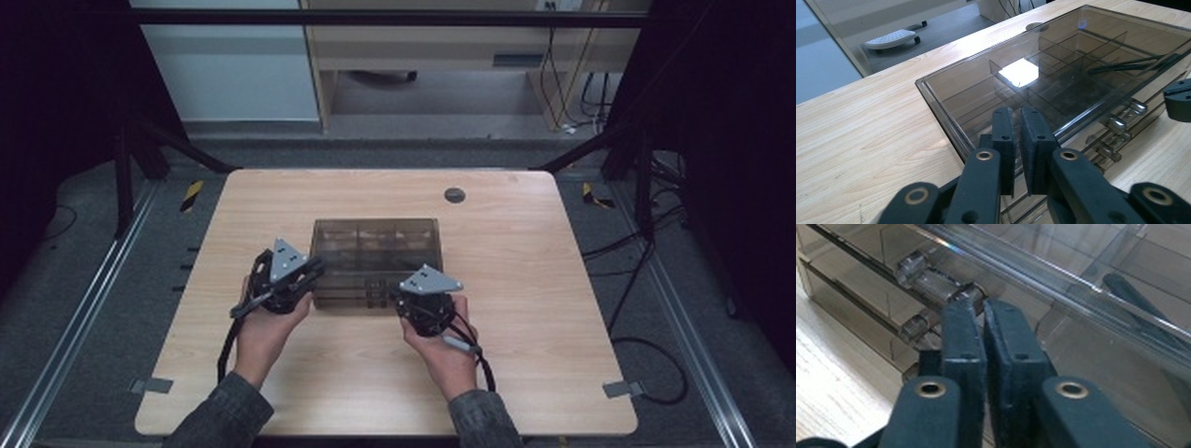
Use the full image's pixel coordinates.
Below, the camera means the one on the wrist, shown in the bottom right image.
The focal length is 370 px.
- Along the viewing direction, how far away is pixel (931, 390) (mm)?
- 71 mm
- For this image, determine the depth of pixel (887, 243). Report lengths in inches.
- 5.5 in
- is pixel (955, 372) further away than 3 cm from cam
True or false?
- true
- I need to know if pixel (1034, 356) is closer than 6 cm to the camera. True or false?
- false
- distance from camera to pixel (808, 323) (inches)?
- 8.5 in
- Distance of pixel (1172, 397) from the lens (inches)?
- 3.4 in
